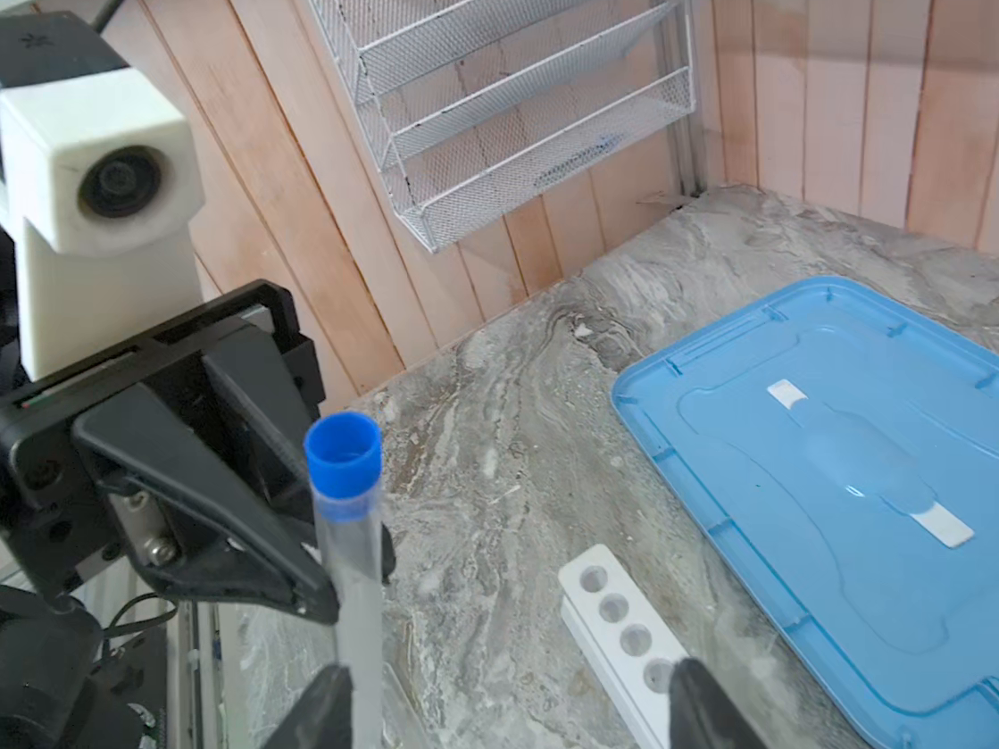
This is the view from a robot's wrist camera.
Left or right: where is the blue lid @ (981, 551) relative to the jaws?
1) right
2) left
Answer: 1
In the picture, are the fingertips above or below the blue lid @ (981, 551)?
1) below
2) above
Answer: 1
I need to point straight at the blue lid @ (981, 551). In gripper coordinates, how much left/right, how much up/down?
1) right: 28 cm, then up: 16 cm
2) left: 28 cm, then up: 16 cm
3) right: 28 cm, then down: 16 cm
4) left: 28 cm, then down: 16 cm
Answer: 3
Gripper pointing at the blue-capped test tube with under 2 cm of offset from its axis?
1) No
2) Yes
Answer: 1
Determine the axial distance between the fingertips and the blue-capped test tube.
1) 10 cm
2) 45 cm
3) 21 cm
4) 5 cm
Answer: 4
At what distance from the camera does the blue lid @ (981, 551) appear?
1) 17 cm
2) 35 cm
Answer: 2
